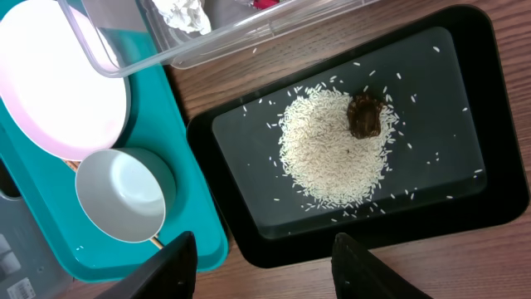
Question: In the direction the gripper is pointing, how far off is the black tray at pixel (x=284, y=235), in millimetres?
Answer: 184

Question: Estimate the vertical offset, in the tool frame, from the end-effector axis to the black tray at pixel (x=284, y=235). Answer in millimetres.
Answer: down 162

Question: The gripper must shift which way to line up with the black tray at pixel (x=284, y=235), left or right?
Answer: right

